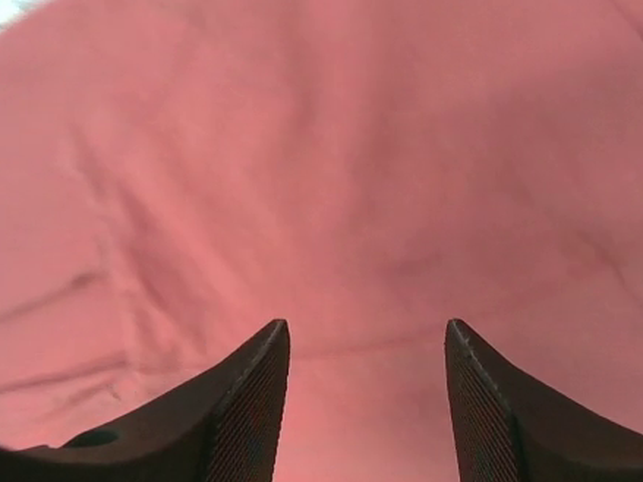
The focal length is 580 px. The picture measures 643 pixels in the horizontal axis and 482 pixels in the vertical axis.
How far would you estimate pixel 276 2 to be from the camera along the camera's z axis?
0.663ft

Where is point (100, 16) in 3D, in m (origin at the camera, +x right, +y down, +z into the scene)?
(-0.085, -0.087, 0.232)

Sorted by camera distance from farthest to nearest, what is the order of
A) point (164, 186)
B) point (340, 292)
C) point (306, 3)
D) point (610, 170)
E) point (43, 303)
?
point (43, 303) → point (164, 186) → point (340, 292) → point (306, 3) → point (610, 170)

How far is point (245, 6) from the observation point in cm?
20.7

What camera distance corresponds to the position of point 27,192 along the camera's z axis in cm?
26.3

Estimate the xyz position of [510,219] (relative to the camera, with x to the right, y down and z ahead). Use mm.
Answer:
(63, -7, 187)

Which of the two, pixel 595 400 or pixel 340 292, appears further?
pixel 340 292

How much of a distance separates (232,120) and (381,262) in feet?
0.252

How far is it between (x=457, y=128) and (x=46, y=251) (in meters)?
0.189

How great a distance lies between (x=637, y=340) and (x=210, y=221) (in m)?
0.162

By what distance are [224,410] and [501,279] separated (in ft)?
0.426

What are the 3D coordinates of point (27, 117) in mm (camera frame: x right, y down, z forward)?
(-124, -52, 256)

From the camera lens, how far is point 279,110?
211 mm

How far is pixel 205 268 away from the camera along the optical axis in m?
0.240

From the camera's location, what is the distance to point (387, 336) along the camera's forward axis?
0.705 ft

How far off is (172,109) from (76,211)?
0.221 ft

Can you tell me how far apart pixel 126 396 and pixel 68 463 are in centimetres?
24.1

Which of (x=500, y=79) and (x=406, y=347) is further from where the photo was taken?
(x=406, y=347)

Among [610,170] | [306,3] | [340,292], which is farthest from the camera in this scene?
[340,292]

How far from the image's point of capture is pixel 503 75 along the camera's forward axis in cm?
17.8

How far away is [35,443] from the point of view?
0.302 meters

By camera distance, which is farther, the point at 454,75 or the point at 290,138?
the point at 290,138

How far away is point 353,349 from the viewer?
0.222m
